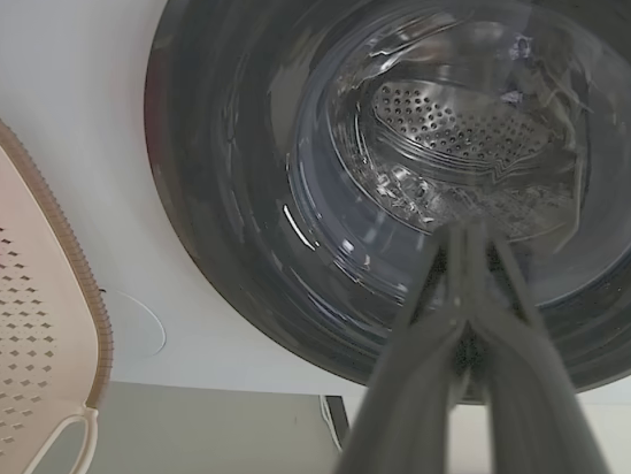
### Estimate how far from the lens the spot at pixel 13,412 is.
~0.574 metres

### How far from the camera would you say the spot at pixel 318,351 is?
~0.573 metres

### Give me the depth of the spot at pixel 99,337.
~0.585 metres

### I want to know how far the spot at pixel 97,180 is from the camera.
~0.565 metres

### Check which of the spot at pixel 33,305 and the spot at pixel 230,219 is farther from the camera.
the spot at pixel 33,305

